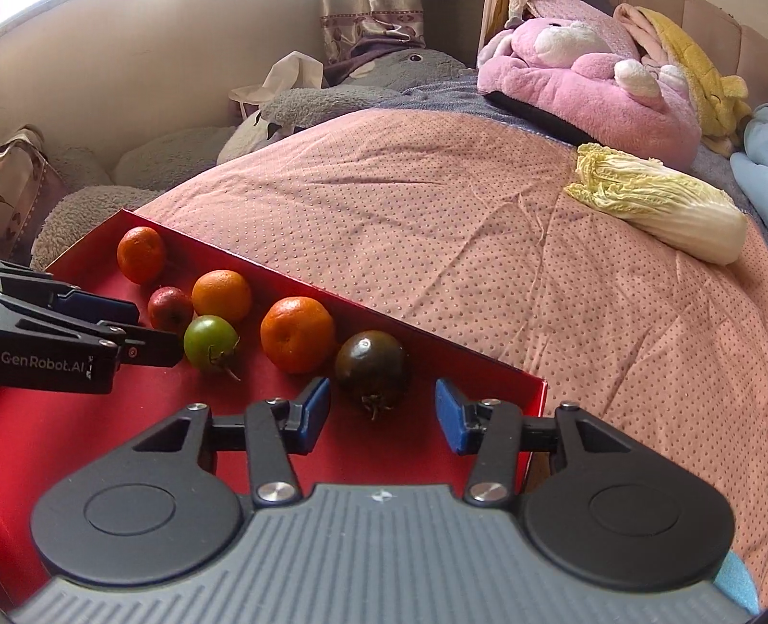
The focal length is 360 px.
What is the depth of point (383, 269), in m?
0.244
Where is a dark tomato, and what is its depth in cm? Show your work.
Position in the image: (372, 367)
Edges: (344, 342), (402, 394)
Span in pixels = √((402 − 344)² + (394 − 342)²) = 78 px
True span ≈ 3.6 cm
Depth = focal length × true span ÷ span in pixels = 360 × 3.6 ÷ 78 = 16.6 cm
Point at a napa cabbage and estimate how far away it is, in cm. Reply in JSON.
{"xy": [663, 216], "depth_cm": 26.0}
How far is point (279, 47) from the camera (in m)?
1.078
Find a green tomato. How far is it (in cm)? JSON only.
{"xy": [209, 342], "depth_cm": 16.4}
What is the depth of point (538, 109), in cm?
40.4
